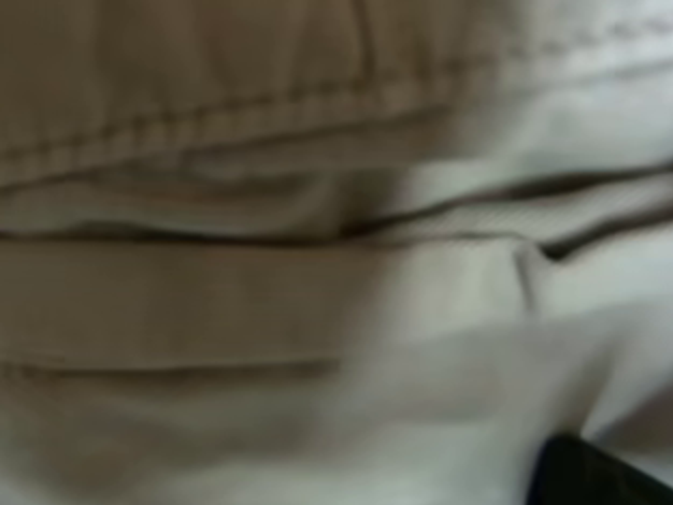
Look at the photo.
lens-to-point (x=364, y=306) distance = 83 millimetres.
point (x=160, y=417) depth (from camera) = 86 millimetres.
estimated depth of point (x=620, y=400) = 96 millimetres.
